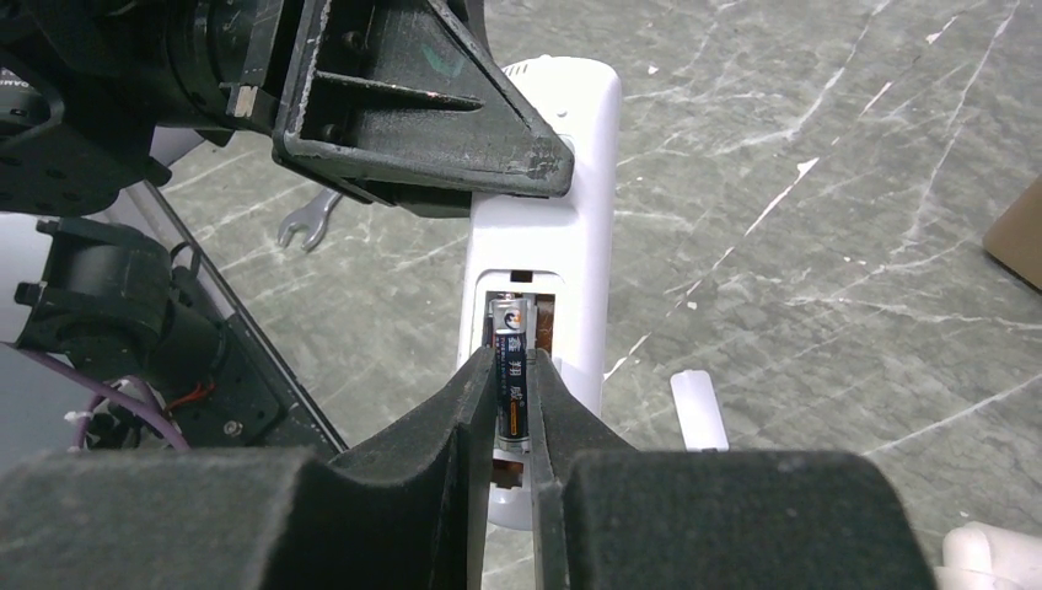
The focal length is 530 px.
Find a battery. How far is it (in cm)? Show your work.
Pixel: (508, 310)
Opposite edges: (508, 299), (510, 450)
Size in pixels = √((510 - 508)² + (450 - 299)²) = 151 px
True size ≈ 4.2 cm
Distance = focal length · true size / size in pixels = 530 · 4.2 / 151 = 14.7 cm
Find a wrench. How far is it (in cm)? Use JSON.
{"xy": [309, 220], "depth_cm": 49.8}
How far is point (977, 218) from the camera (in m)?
0.40
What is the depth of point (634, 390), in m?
0.38
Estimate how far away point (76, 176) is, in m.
0.22
